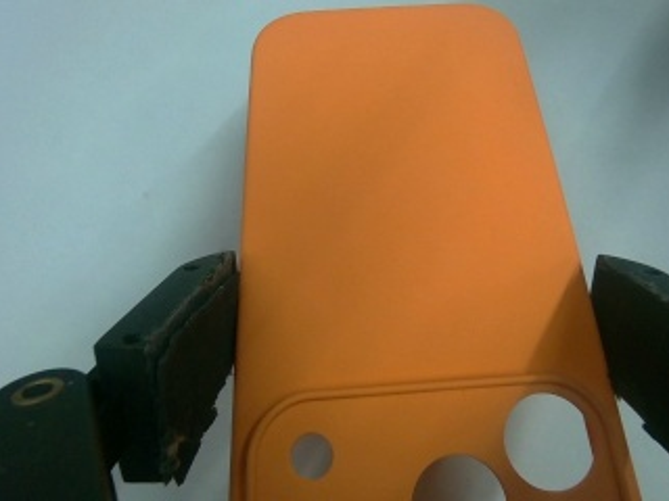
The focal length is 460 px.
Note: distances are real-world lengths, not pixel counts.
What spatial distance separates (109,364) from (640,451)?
0.140 meters

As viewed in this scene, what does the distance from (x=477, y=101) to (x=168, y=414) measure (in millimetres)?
87

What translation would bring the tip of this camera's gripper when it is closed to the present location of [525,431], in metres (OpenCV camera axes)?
(0.037, 0.046, 0.017)

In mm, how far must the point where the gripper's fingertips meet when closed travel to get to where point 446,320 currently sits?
31

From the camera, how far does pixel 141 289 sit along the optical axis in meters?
0.150

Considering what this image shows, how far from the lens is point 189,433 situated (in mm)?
74

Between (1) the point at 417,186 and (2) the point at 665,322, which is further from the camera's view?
(1) the point at 417,186

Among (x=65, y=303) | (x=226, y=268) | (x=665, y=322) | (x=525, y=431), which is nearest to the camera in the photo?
(x=665, y=322)

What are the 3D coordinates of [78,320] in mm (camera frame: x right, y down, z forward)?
(-79, 22, 148)

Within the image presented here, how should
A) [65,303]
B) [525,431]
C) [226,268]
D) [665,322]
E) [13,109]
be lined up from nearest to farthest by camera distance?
1. [665,322]
2. [226,268]
3. [525,431]
4. [65,303]
5. [13,109]

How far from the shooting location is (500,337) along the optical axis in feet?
0.260

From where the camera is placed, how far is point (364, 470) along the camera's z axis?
0.073 meters

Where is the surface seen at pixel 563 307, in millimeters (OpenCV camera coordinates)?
(42, 11, 80)

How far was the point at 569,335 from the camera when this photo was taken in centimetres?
7.8

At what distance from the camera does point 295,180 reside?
9.7 cm

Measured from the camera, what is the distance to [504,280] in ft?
0.274

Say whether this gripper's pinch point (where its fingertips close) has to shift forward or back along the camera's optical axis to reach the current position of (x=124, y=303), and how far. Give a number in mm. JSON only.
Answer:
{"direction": "forward", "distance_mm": 37}

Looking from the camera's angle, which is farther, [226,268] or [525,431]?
[525,431]

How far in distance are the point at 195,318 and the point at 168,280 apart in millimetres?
13

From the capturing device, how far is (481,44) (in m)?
0.108

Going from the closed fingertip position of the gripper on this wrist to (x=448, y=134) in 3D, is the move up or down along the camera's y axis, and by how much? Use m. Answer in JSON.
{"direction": "up", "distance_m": 0.033}

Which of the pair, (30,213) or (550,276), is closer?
(550,276)

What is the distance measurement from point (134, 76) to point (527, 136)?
0.501 feet

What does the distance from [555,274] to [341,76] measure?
0.065m

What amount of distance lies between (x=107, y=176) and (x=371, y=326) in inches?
4.97

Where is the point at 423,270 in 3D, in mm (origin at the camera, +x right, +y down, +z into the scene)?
(17, 4, 86)

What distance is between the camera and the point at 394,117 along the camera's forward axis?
0.330 feet
